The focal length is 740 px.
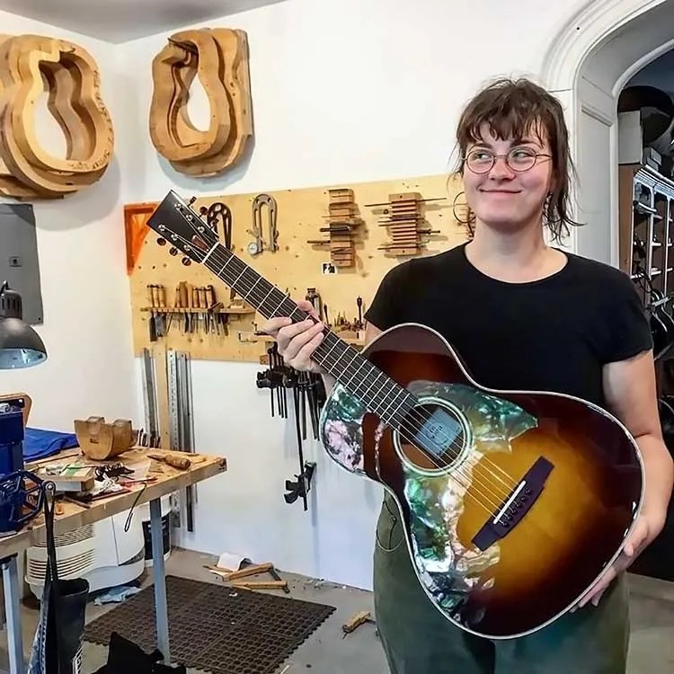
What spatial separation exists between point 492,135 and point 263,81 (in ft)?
6.72

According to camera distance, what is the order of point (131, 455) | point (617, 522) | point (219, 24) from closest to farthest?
point (617, 522) < point (131, 455) < point (219, 24)

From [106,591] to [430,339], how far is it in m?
2.34

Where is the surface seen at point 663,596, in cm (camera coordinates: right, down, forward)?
(132, 105, 298)

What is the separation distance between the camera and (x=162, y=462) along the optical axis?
232 centimetres

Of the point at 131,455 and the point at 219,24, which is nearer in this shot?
the point at 131,455

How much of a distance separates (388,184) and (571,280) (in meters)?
1.68

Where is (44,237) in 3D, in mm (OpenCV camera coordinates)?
(-1230, -417, 3100)

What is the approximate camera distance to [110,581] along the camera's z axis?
9.84 feet

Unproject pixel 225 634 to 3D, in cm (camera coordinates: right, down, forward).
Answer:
(-42, 110, 274)

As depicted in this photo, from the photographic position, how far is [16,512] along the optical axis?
1.74 m

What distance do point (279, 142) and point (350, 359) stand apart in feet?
6.37

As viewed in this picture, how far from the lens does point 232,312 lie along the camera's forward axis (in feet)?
10.5

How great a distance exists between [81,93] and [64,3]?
0.34 m

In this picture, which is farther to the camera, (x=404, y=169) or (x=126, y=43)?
(x=126, y=43)

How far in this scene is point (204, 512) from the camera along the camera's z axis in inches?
137

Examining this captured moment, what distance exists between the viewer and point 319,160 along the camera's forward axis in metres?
2.97

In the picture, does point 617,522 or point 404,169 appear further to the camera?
point 404,169

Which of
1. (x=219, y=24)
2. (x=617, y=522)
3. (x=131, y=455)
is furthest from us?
(x=219, y=24)

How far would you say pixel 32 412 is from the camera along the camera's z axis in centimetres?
308

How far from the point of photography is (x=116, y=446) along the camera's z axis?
232 centimetres

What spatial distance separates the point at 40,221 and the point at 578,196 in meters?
2.14

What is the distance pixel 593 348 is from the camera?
119 centimetres
